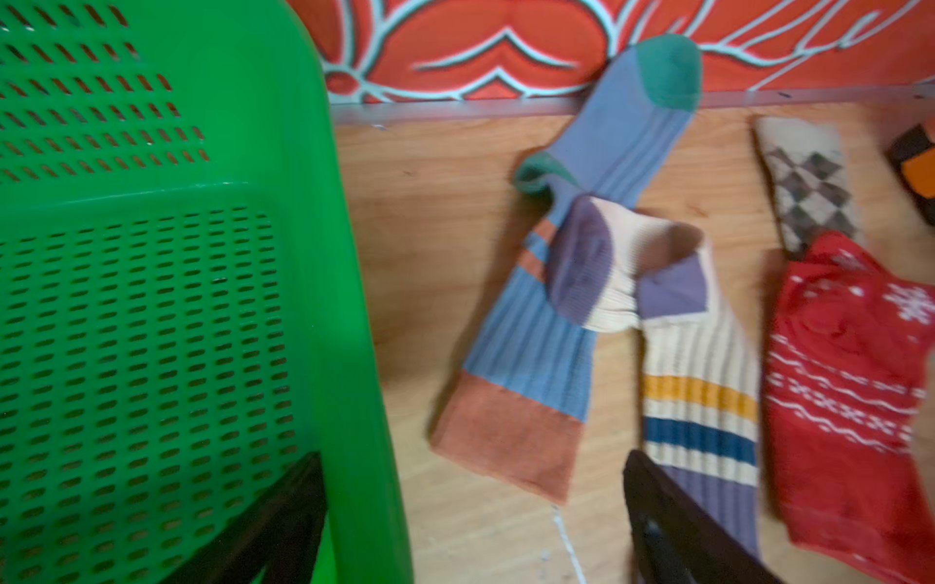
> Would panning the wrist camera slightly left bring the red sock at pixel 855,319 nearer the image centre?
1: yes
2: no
2
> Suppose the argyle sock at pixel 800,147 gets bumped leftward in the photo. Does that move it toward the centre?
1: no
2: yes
2
